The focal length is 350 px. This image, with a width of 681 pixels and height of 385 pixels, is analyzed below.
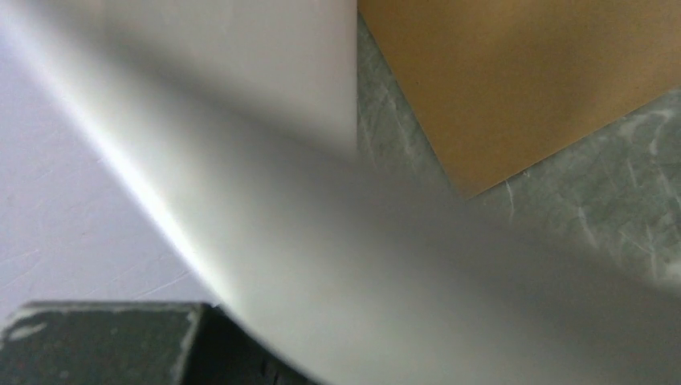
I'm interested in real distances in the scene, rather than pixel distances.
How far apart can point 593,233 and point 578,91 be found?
8.6 centimetres

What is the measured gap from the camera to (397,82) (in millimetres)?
296

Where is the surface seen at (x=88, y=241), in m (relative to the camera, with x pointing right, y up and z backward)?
(-0.186, -0.034, -0.255)

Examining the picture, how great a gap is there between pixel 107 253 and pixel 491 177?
0.943 ft

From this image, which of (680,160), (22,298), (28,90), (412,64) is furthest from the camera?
(28,90)

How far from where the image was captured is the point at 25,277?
0.719 ft

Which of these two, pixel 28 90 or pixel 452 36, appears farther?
pixel 28 90

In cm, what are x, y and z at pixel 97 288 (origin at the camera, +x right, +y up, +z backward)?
(-16.8, -6.5, -23.8)

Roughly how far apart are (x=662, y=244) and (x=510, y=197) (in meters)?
0.082

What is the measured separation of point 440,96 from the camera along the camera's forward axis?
27.0 cm

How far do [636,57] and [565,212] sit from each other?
0.094 m

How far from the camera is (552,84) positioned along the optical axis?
0.716 feet

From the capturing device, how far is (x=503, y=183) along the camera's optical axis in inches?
9.53

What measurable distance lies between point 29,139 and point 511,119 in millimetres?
373

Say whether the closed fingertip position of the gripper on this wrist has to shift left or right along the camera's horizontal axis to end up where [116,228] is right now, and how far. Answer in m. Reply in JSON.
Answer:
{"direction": "left", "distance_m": 0.170}

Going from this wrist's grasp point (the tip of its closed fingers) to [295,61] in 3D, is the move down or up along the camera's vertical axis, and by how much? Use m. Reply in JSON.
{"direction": "up", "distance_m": 0.098}

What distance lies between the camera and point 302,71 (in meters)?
0.211

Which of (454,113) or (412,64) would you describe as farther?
(412,64)

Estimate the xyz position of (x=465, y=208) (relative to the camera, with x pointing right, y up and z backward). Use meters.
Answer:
(0.095, -0.011, -0.261)

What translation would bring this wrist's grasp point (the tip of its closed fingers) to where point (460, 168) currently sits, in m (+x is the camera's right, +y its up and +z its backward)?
(0.098, 0.037, -0.113)

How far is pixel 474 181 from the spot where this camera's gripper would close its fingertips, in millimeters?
152

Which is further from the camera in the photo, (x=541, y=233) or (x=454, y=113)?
(x=454, y=113)

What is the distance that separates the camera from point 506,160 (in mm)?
239

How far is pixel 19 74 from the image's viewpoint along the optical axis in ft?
1.031

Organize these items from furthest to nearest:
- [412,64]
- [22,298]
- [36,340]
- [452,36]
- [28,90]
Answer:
[28,90], [412,64], [452,36], [22,298], [36,340]

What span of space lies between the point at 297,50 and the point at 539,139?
0.165 metres

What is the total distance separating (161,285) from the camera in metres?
0.264
